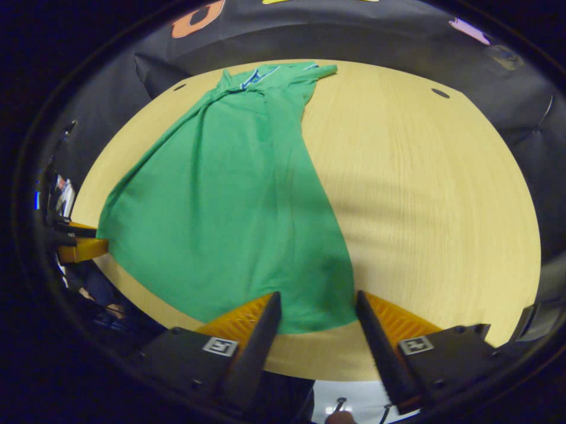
Q1. Which of these is closer to the viewer: pixel (380,98) or pixel (352,358)?
A1. pixel (352,358)

Q2. Pixel (283,233) and pixel (211,210): which of them is farther from the lens?
A2. pixel (211,210)

Q3. Is pixel (237,284) or pixel (303,129) the nearer one?
A3. pixel (237,284)

Q4. If you stretched a string from pixel (401,337) straight to pixel (237,284), how long would it be in millimetres?
A4. 129 millimetres

Q5. Say the depth of pixel (401,337). In millimetres, please.
A5. 62 millimetres

